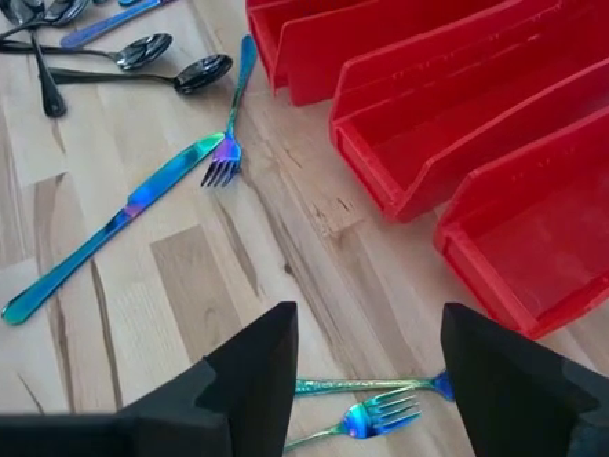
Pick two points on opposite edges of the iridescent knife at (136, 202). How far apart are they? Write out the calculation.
True size ≈ 22.3 cm
Edge pixels: (6, 321), (213, 133)
Apparent size = √((213 - 6)² + (321 - 133)²) = 280 px
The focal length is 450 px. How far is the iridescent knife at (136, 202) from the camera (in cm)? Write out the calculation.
Depth = focal length · true size / apparent size = 450 · 22.3 / 280 = 35.8 cm
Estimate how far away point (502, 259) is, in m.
0.354
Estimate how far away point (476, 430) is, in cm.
8.9
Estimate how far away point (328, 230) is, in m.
0.370
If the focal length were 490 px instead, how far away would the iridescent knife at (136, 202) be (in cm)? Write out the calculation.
Depth = focal length · true size / apparent size = 490 · 22.3 / 280 = 39.0 cm
